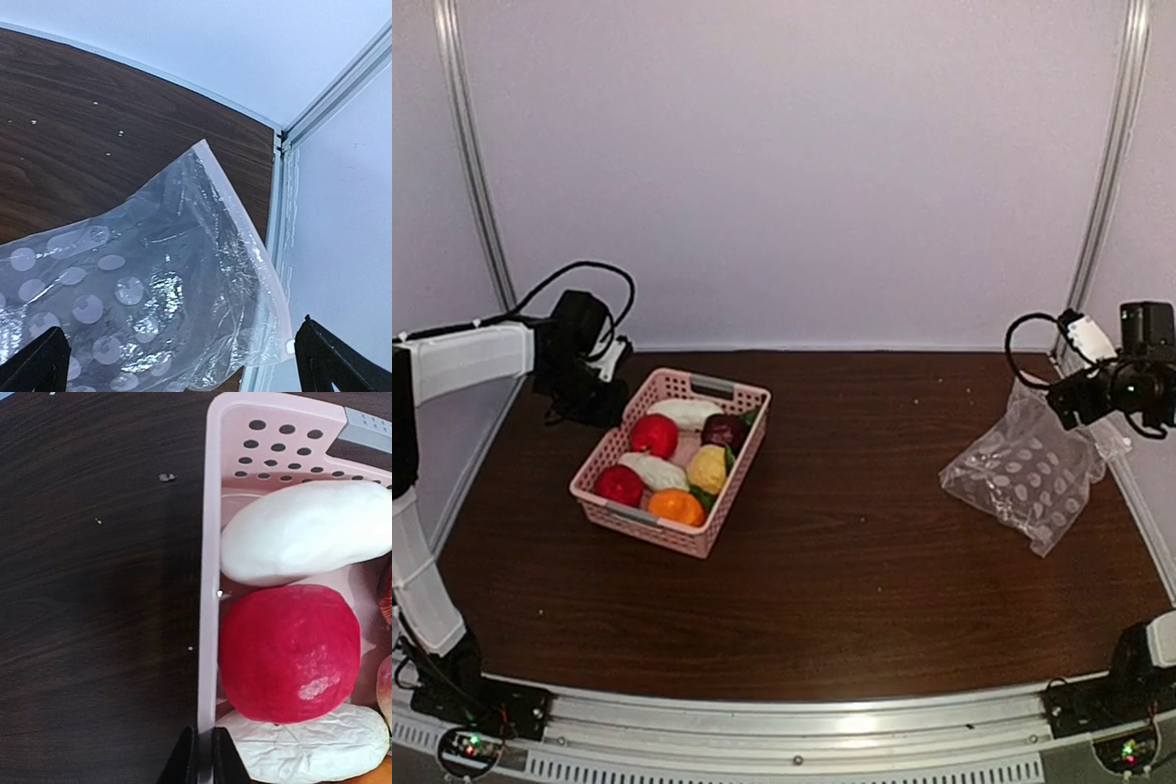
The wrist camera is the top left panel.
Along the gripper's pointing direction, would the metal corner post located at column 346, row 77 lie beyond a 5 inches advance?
yep

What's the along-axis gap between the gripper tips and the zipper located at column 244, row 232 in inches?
6.6 inches

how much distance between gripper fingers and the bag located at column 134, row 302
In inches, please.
6.1 inches

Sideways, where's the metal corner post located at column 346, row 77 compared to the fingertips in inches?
9.4 inches to the right

